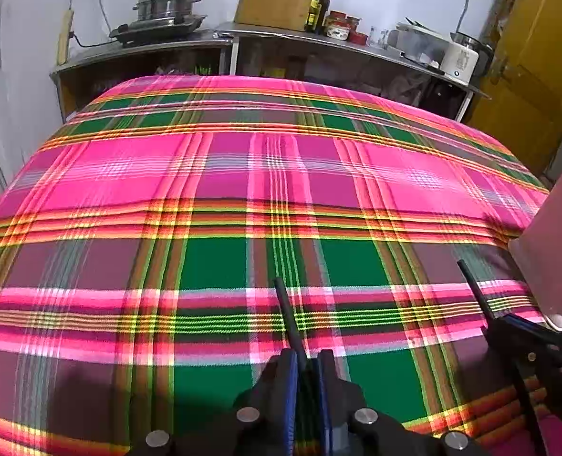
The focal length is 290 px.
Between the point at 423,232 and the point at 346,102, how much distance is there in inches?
10.75

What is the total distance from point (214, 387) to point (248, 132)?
22.4 cm

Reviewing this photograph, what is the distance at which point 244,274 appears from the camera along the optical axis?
0.15 m

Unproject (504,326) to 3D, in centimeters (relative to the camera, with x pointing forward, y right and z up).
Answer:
(12.6, 12.9, -5.1)

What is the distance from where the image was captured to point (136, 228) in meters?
0.16

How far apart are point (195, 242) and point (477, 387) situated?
0.18 meters

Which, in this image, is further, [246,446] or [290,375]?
[290,375]

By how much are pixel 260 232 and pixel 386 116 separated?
31.0 centimetres

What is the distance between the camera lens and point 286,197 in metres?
0.20

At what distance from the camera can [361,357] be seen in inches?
4.85

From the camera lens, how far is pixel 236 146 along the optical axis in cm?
24.3

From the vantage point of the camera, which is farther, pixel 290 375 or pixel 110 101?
pixel 110 101

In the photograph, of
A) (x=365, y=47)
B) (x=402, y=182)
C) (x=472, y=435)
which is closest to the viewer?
(x=472, y=435)

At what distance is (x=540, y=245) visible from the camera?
17.4cm

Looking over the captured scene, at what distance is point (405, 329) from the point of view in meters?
0.14

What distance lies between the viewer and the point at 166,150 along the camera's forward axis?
231 mm

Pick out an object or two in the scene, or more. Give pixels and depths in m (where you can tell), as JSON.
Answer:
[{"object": "yellow door", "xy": [546, 54]}, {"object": "black chopstick", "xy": [286, 314], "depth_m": 0.135}, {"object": "metal counter", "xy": [264, 40]}]

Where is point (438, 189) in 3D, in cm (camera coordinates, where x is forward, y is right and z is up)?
(24.3, 14.3, 4.1)
